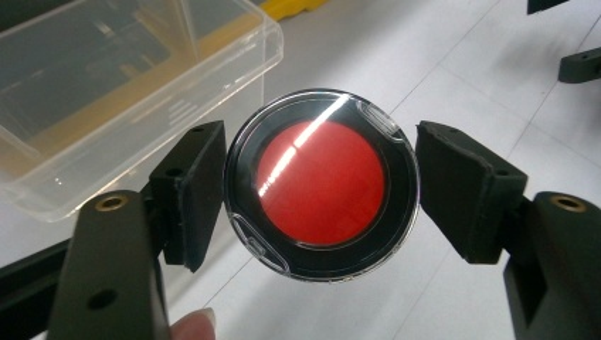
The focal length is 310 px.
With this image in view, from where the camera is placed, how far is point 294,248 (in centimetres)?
8.4

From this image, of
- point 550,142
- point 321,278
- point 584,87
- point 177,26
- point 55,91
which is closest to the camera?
point 321,278

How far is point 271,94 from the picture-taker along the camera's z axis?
0.248 metres

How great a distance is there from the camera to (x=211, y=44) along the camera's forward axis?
203mm

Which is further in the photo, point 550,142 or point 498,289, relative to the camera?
point 550,142

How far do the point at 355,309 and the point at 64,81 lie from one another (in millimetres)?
204

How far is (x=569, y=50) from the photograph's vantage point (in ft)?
1.027

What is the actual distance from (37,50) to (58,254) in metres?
0.123

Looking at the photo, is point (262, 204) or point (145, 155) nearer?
point (262, 204)

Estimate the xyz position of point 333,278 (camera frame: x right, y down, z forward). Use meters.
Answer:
(0.009, 0.029, 0.083)

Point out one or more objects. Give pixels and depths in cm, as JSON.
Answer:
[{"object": "round red-centred case", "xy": [322, 186], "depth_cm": 8.8}]

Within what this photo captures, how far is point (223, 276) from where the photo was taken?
183mm

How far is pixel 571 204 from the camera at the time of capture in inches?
2.76

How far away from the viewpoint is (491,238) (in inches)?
3.11

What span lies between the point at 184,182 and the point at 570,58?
267 millimetres

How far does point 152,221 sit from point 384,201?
0.060 meters

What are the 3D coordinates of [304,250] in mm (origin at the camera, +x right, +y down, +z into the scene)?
(1, 22, 84)

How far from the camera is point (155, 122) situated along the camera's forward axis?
0.123 m
